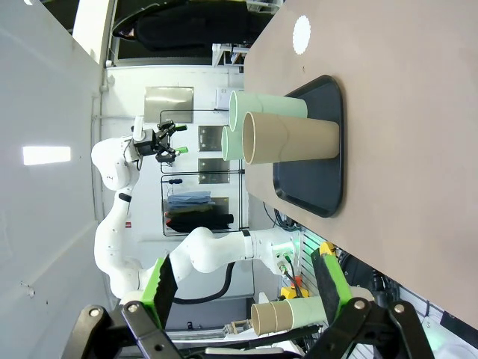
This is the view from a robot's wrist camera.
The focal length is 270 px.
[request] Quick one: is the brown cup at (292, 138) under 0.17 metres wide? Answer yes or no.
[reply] yes
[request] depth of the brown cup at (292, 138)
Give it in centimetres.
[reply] 41.1 centimetres
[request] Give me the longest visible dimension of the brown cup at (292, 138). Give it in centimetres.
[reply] 16.9 centimetres
